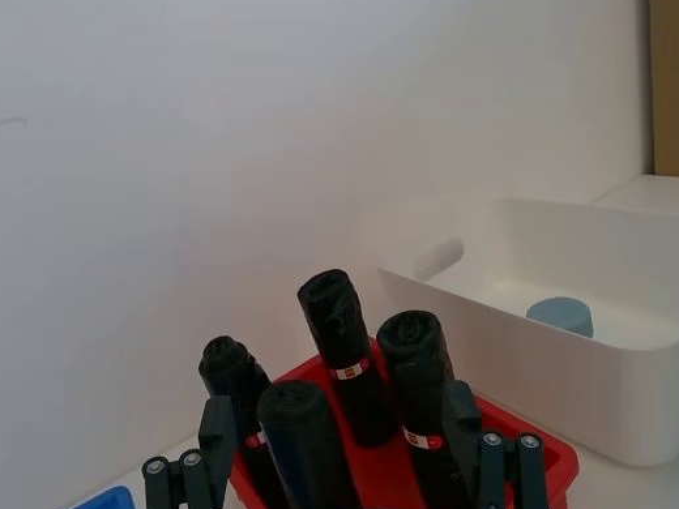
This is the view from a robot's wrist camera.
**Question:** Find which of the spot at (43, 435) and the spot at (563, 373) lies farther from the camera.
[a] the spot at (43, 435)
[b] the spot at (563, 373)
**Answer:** [a]

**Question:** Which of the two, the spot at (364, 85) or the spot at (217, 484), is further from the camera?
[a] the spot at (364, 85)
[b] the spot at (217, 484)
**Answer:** [a]

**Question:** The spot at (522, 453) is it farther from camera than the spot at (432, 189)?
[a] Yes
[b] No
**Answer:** [b]

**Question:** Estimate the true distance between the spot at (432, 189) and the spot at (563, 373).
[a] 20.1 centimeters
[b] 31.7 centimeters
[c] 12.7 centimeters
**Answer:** [b]

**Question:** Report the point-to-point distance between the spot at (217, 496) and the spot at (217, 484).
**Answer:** 0.3 centimeters.

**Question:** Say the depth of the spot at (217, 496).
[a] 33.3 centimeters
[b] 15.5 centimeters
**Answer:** [b]

